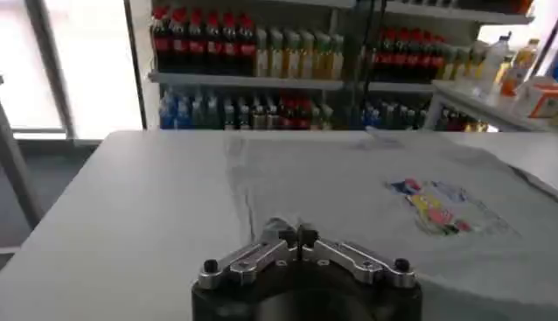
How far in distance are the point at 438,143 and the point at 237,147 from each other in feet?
1.551

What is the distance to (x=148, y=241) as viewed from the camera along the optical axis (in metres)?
0.343

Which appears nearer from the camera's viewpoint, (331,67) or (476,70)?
(331,67)

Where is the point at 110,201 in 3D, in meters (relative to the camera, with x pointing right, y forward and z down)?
(-0.236, 0.402, 0.058)

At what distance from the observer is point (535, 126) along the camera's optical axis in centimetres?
91.5

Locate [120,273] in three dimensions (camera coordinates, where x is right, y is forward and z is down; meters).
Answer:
(-0.168, 0.302, 0.119)

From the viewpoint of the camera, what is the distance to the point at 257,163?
0.527 m

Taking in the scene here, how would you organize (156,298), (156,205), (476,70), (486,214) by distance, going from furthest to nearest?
1. (476,70)
2. (486,214)
3. (156,205)
4. (156,298)

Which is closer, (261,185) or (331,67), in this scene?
(261,185)

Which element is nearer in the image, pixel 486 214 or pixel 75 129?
pixel 486 214

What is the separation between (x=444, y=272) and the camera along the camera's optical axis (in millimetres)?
336

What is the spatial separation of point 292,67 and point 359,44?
12.35 inches

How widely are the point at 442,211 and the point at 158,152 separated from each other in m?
0.493

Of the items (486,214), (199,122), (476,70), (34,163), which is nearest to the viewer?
(486,214)

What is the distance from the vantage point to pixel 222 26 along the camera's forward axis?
1.243 m

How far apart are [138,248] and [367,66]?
121.8 cm

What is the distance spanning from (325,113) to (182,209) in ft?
3.906

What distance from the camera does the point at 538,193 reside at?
51.6 cm

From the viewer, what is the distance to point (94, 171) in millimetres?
459

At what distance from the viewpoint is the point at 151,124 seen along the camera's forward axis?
4.361 feet

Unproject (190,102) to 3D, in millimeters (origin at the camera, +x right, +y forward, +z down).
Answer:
(-431, 1403, -280)

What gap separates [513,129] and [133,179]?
119.0cm

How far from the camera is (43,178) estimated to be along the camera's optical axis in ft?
5.587
